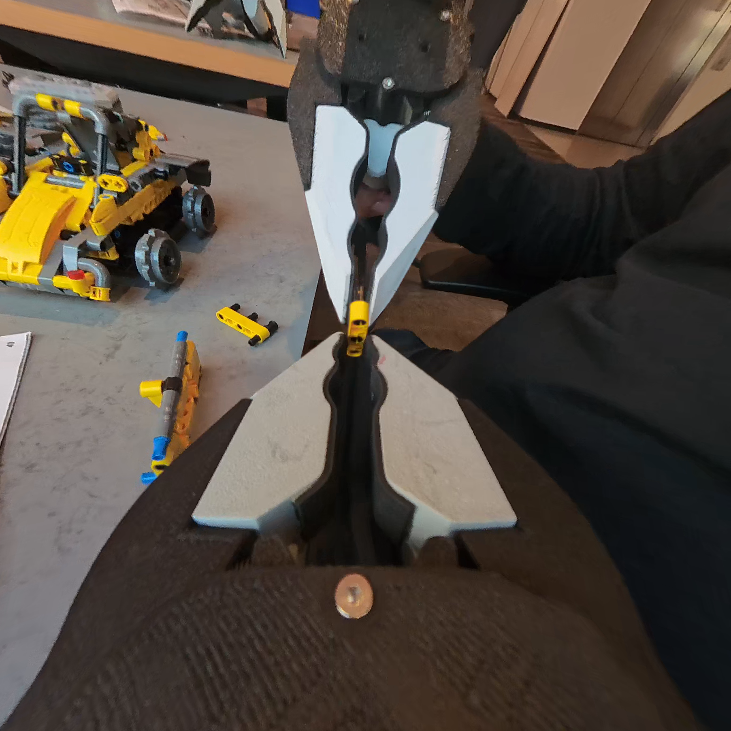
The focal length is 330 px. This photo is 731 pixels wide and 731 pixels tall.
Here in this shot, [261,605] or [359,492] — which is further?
[359,492]

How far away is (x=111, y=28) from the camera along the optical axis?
496 mm

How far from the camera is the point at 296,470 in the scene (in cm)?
7.3

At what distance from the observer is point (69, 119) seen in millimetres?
200

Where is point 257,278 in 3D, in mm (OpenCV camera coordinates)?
(-88, -71, 264)

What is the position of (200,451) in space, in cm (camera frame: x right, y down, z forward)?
(-4.0, 2.1, 7.8)

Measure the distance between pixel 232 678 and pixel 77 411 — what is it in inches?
7.01

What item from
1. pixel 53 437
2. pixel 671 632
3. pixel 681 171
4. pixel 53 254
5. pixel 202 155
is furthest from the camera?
pixel 202 155

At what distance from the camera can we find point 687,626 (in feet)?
0.357

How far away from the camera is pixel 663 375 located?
0.138m

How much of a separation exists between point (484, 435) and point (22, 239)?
0.263 meters

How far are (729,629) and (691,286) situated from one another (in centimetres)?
14.2

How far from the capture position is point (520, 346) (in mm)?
199

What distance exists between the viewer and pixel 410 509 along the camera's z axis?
0.067 m

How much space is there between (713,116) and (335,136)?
29.4 cm

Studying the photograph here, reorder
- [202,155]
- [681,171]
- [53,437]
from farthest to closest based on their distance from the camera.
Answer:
1. [202,155]
2. [681,171]
3. [53,437]

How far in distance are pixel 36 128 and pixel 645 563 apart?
64.0 cm

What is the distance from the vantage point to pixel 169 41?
507mm

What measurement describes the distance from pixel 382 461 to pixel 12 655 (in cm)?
14.3

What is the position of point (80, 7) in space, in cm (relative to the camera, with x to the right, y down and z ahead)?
(-48.3, -60.7, 54.7)

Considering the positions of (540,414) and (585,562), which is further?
(540,414)

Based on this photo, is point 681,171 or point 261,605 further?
point 681,171

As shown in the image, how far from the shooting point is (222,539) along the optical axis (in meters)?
0.060
